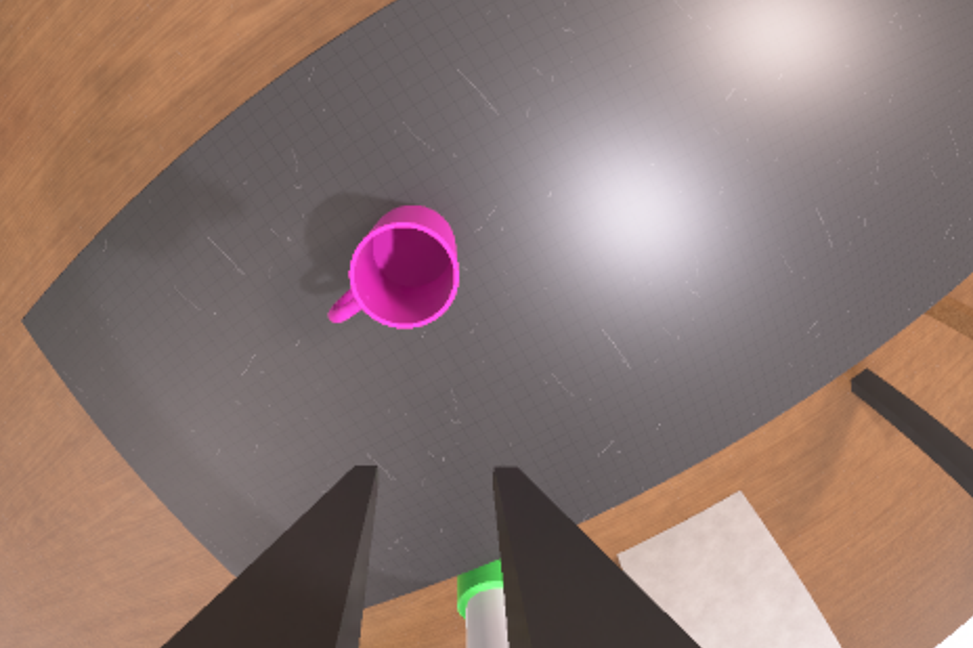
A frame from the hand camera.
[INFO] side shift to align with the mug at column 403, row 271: left: 0.027 m
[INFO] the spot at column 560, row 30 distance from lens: 0.337 m
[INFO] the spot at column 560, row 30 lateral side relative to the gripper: right
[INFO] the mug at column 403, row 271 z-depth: 0.419 m
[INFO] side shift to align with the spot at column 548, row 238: right: 0.092 m
